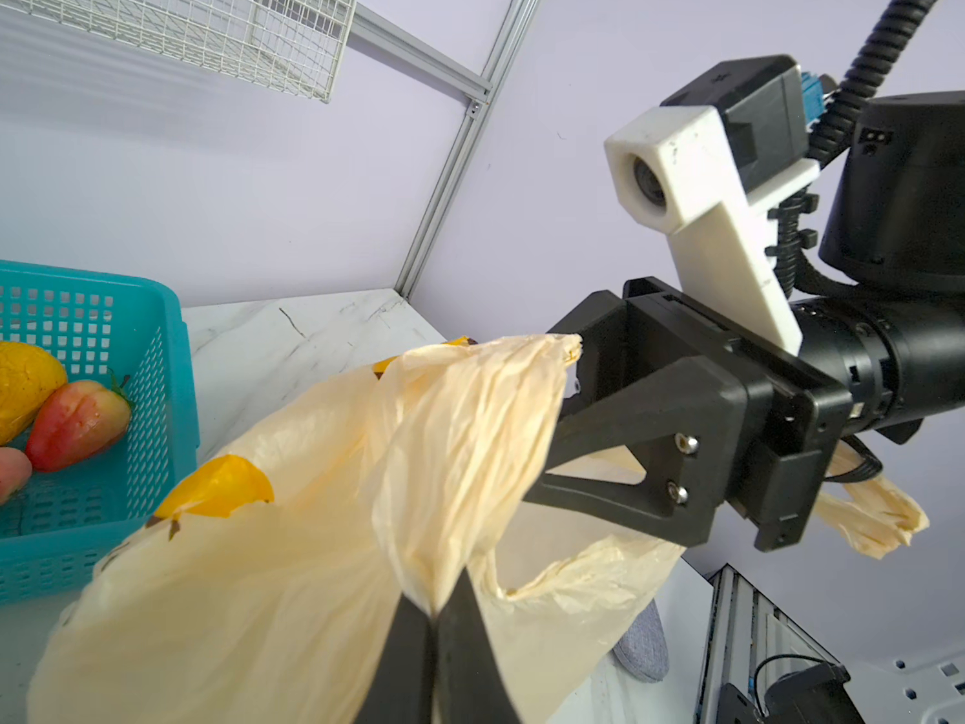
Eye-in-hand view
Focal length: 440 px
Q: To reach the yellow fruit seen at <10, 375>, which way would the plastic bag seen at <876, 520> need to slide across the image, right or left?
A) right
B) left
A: B) left
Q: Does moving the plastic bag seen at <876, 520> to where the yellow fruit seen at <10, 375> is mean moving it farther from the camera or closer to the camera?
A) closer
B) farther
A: B) farther
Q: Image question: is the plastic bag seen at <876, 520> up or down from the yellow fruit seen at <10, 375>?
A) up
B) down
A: B) down
